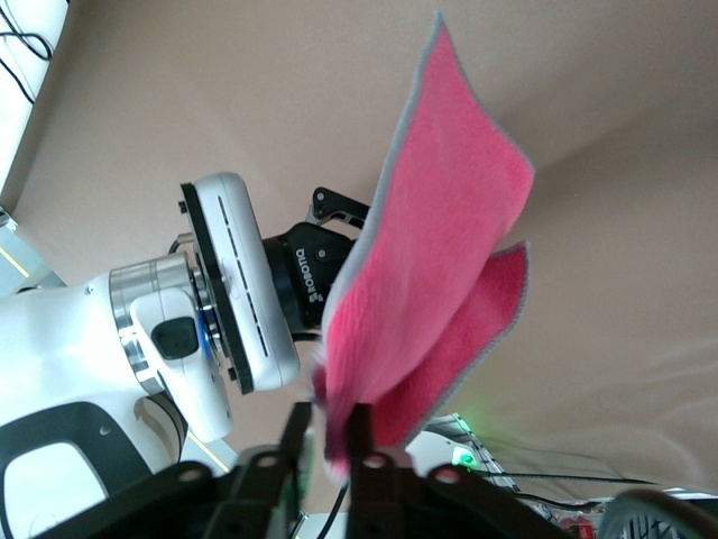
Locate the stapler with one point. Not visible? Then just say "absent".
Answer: absent
